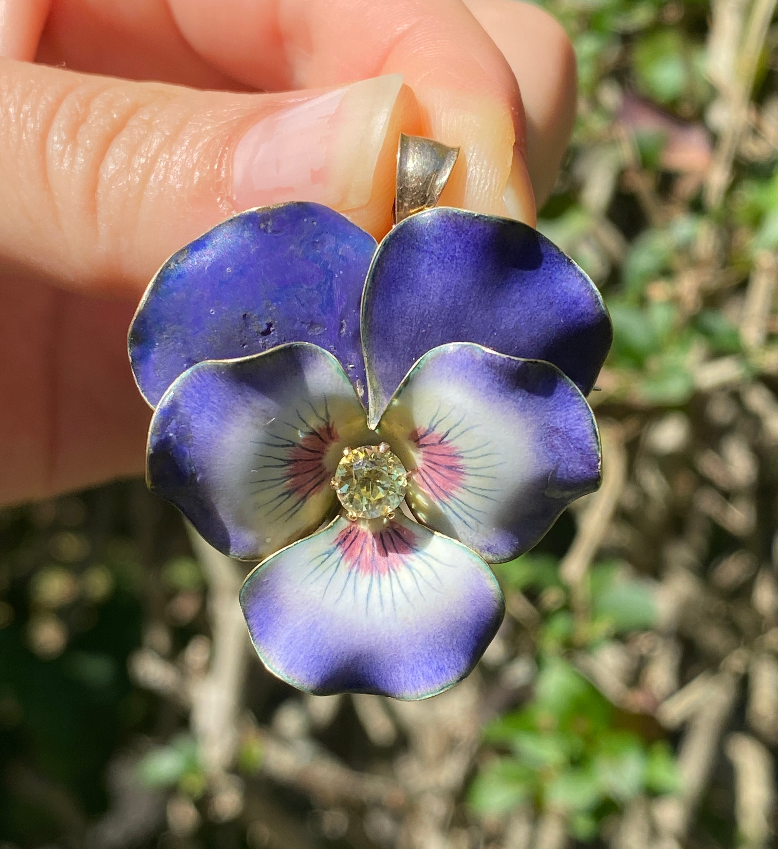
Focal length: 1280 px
the purple and white petal at <372, 610> major axis length - 0.8 inches
the purple and white petal at <372, 610> camera range - 4.0 inches
the enamel flower pendant at <371, 421> real width - 1.7 inches
the enamel flower pendant at <371, 421> z-depth - 4.1 inches
